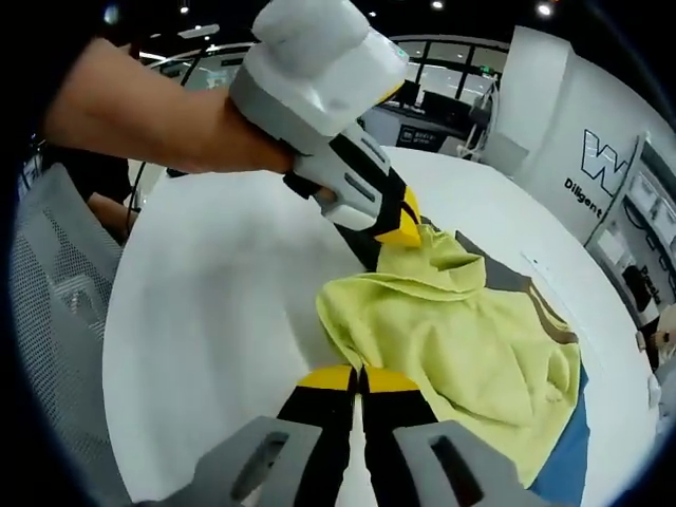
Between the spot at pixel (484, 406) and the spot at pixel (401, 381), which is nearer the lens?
the spot at pixel (401, 381)

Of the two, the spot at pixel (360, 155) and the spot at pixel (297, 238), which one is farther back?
the spot at pixel (297, 238)

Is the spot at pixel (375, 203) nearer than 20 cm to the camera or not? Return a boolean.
true

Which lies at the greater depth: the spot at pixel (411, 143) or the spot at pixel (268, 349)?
the spot at pixel (411, 143)

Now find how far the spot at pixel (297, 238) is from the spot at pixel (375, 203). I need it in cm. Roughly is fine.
11 cm

